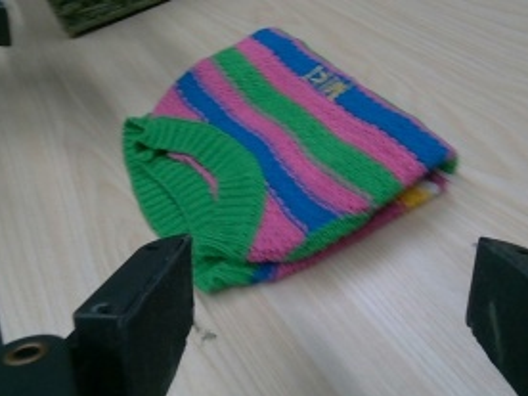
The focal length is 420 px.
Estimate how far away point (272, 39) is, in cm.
26.4
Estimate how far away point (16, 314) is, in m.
0.193
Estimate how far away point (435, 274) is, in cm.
17.7
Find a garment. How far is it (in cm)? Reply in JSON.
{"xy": [278, 159], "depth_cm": 20.7}
